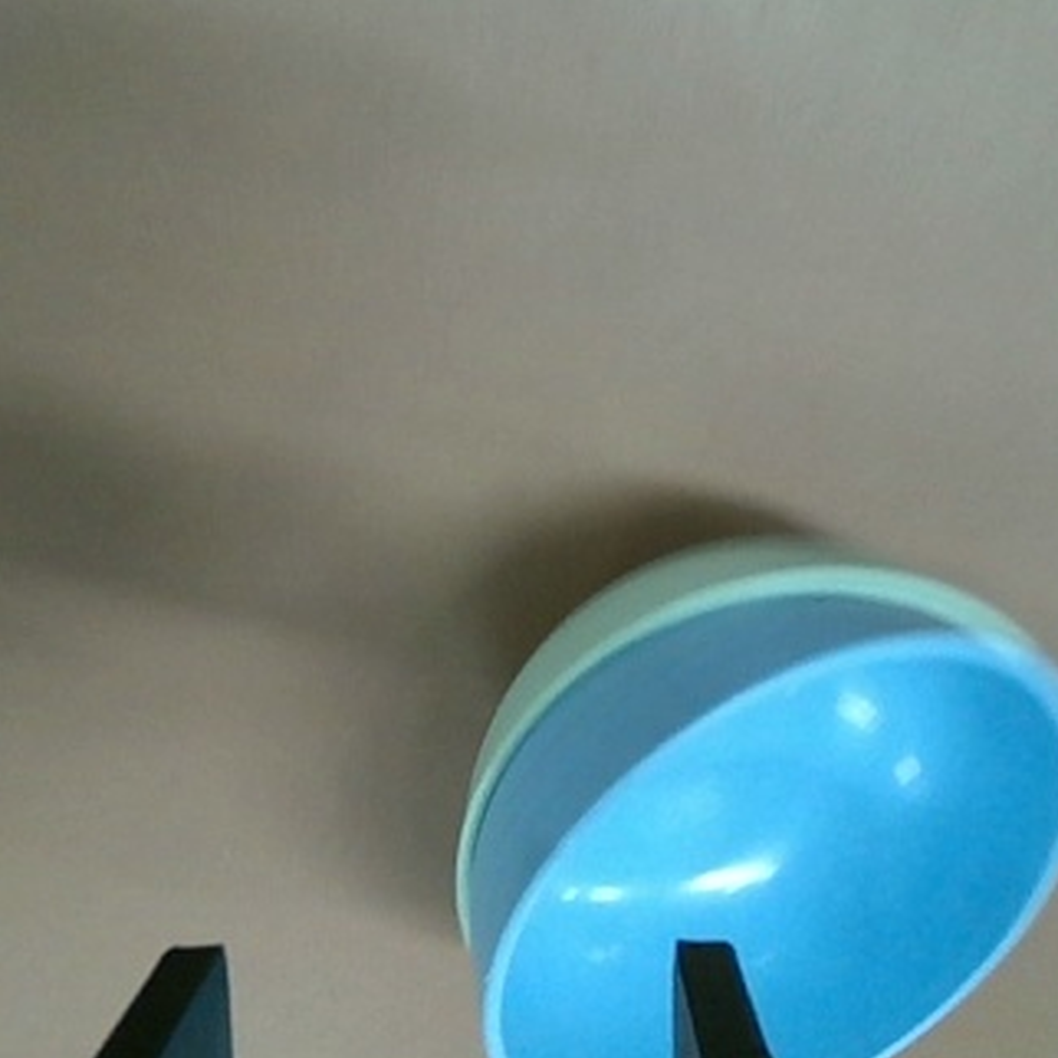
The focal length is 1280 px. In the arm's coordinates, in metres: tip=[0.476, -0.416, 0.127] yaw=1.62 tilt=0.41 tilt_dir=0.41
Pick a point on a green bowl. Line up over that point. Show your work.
Green bowl: at (566, 639)
Where the gripper would land: (391, 540)
Error right in the image ≈ 0.033 m
Error up in the image ≈ -0.008 m
Image right, in the arm's axes = (cos(yaw), sin(yaw)) = (cos(1.62), sin(1.62)) = (-0.049, 0.999)
Image up, in the arm's axes = (-sin(yaw), cos(yaw)) = (-0.999, -0.049)
Move = error right * image right + error up * image up = 0.033 * (-0.049, 0.999) + (-0.008) * (-0.999, -0.049) = (0.006, 0.033) m
Target = tip + move = (0.476, -0.416) + (0.006, 0.033) = (0.482, -0.383) m
Distance to move = sqrt(0.006^2 + 0.033^2) = 0.034 m
Lined up before the move (within 0.02 m)? 0.034 >= 0.02, so no
